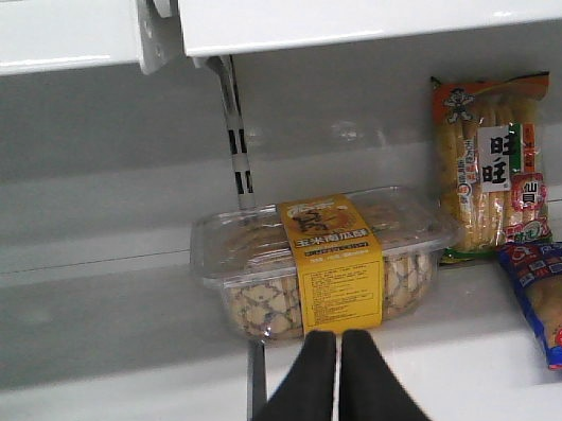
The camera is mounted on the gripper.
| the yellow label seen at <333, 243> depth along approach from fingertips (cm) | 32 |
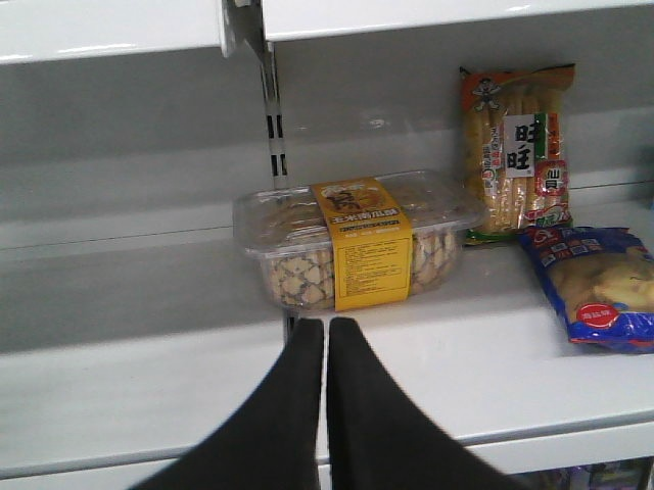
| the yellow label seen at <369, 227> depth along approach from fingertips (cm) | 33 |
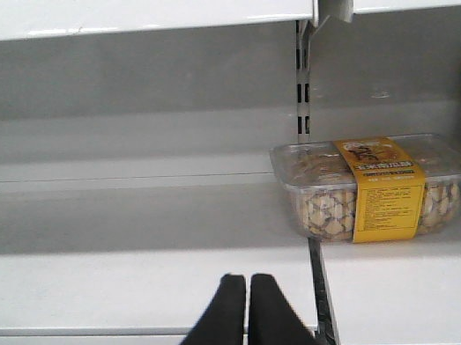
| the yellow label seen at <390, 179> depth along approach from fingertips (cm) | 35 |
